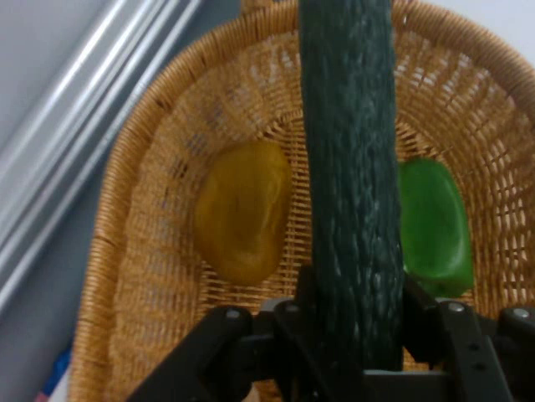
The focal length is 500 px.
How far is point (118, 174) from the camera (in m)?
0.299
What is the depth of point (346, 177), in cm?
14.2
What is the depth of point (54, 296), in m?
0.345
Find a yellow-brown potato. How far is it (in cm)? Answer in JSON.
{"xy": [242, 207], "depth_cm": 28.9}
